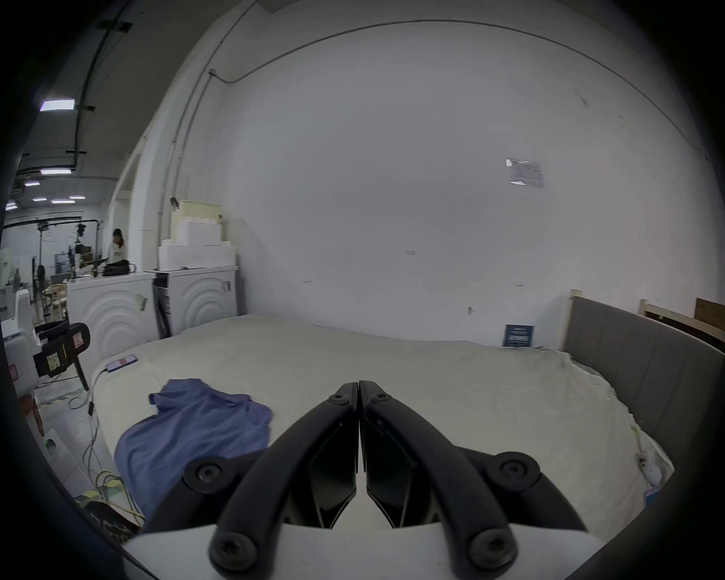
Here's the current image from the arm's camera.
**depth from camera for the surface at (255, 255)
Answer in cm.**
150.5 centimetres

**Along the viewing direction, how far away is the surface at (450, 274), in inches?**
42.5 inches

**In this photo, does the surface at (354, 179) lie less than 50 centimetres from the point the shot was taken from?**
No

